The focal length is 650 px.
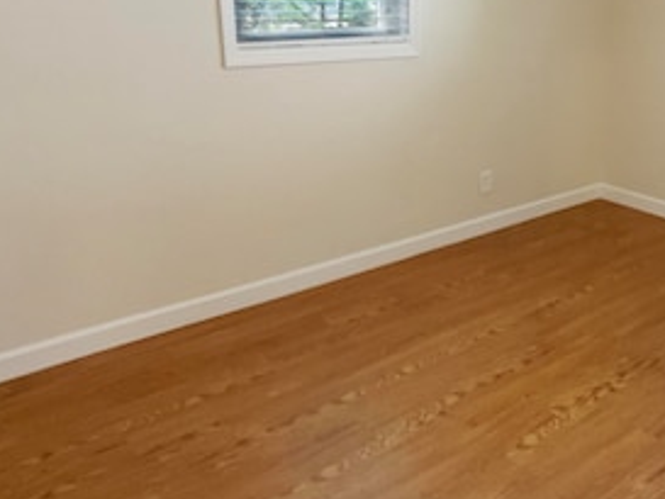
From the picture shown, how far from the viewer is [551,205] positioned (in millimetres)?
3985

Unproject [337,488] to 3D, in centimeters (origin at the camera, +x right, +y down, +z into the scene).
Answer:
(4, 68, 203)

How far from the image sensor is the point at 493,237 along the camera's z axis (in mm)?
3684

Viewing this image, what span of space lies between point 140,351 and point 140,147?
804 mm

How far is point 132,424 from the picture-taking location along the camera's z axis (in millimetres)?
2398

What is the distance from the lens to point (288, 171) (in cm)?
300

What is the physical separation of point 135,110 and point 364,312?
126 centimetres

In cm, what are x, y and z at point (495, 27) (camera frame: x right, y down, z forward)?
(90, -122, 332)

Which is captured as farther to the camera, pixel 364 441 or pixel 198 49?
pixel 198 49

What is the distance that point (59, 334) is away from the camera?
275 centimetres

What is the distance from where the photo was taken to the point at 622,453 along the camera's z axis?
2010 millimetres

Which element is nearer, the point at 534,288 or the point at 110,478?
the point at 110,478

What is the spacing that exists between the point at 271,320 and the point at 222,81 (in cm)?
104

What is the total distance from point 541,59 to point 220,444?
267cm

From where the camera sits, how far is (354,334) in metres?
2.81

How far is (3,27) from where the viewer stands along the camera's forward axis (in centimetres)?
228

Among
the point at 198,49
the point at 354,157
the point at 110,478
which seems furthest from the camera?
the point at 354,157

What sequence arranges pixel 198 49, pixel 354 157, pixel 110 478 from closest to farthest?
pixel 110 478, pixel 198 49, pixel 354 157

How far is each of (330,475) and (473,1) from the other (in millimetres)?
2367

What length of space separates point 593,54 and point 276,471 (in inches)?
122

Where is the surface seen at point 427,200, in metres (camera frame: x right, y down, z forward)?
(0.53, -0.28, 3.46)

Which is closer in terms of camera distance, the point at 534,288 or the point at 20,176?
the point at 20,176

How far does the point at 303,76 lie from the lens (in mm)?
2873
